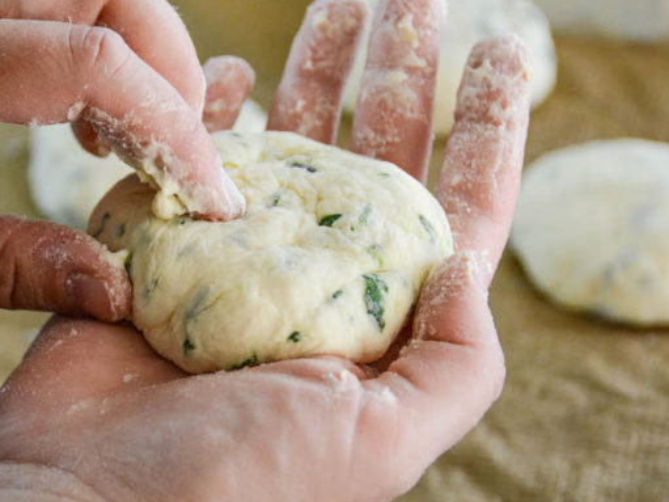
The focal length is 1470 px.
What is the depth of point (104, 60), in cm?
31.7
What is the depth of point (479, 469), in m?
0.462
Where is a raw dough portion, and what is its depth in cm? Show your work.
Pixel: (280, 256)
Edges: (131, 277), (448, 232)
Size in the image = sqrt((448 - 131)^2 + (277 - 232)^2) = 320 px
Real size: about 7.7 cm
Distance from the camera = focal length * real size / size in the image = 1470 * 7.7 / 320 = 35.4 cm
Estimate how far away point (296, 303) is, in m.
0.340
